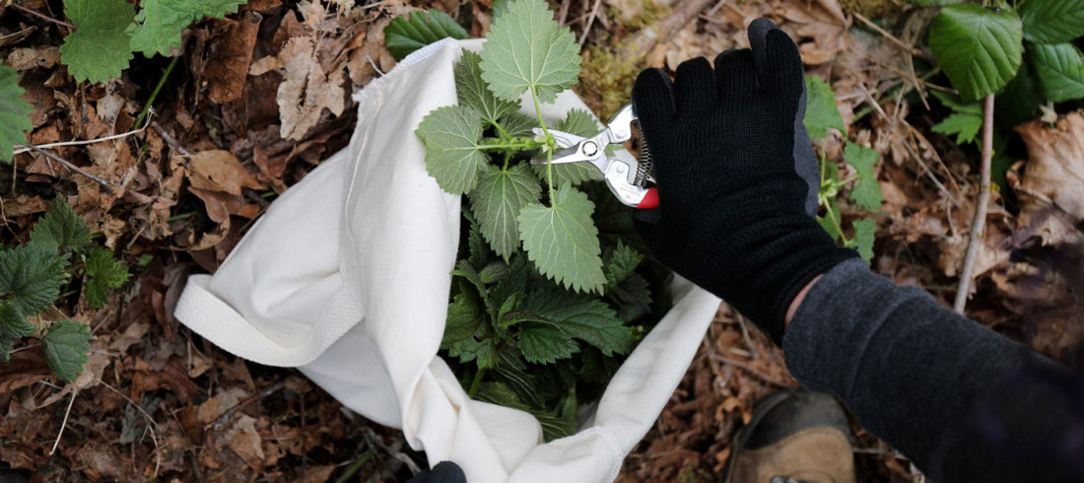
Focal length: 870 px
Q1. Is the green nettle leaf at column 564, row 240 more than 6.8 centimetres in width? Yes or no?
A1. No.

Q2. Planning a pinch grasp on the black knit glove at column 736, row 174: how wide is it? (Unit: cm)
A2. The width across the black knit glove at column 736, row 174 works out to 11.1 centimetres.

